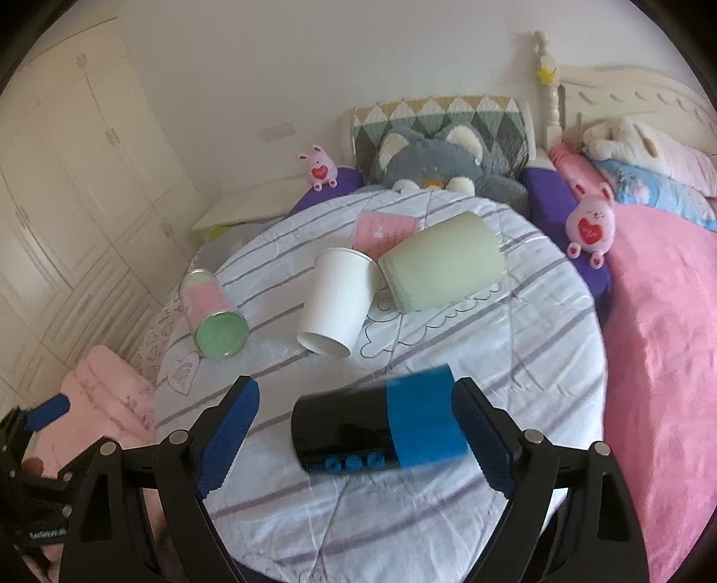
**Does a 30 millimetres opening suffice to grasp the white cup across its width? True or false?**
false

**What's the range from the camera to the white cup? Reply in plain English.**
The white cup is at a depth of 252 millimetres.

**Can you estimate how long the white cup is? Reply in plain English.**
The maximum extent of the white cup is roughly 102 millimetres.

